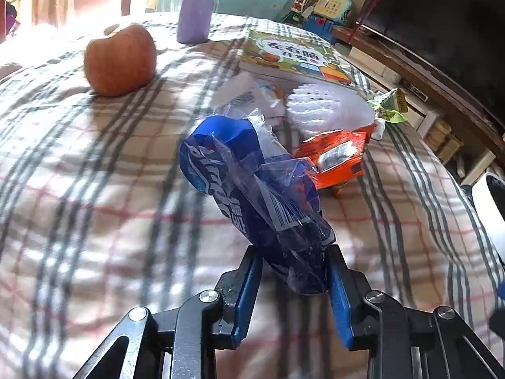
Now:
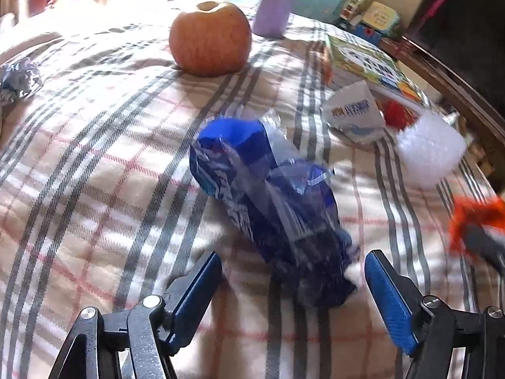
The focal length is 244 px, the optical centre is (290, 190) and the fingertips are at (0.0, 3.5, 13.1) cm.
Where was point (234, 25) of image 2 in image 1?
[130, 45]
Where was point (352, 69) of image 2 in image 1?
[264, 60]
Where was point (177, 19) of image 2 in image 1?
[87, 47]
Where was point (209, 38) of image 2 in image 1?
[110, 62]
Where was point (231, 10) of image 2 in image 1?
[128, 30]
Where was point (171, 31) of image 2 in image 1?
[84, 59]
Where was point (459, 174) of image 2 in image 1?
[395, 153]
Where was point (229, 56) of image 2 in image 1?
[130, 75]
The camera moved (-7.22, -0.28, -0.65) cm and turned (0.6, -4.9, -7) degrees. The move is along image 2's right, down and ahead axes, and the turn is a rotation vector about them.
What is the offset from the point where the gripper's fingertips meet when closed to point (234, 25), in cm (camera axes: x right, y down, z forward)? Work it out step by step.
In image 1: (130, 45)
Lens distortion: too large to triangulate
Estimated depth ≈ 19.9 cm
Right of the camera ≈ -5.6 cm
Down from the camera ≈ -16.5 cm
From the fingertips = (right, down, depth) − fingertips = (-5.6, -16.5, 19.9) − (0.0, 3.5, 13.1) = (-5.6, -20.0, 6.8) cm
Between the fingers? no
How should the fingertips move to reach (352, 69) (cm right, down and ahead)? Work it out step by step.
In image 1: (264, 60)
Lens distortion: too large to triangulate
Estimated depth ≈ 28.8 cm
Right of the camera ≈ 8.2 cm
Down from the camera ≈ -16.1 cm
From the fingertips = (right, down, depth) − fingertips = (8.2, -16.1, 28.8) − (0.0, 3.5, 13.1) = (8.2, -19.6, 15.7) cm
Between the fingers? no
